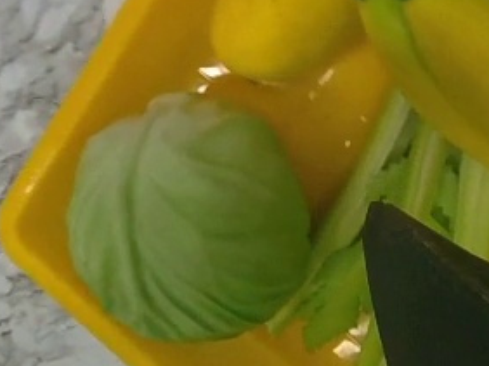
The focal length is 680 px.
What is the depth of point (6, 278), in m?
0.377
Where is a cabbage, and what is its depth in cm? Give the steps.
Position in the image: (188, 217)
Edges: (129, 116), (245, 330)
Size in the image = sqrt((245 - 129)**2 + (330 - 116)**2) = 243 px
Actual size ~ 9.2 cm
Distance from the camera = focal length * actual size / size in the image = 680 * 9.2 / 243 = 25.7 cm
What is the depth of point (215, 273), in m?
0.241
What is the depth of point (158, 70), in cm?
28.8
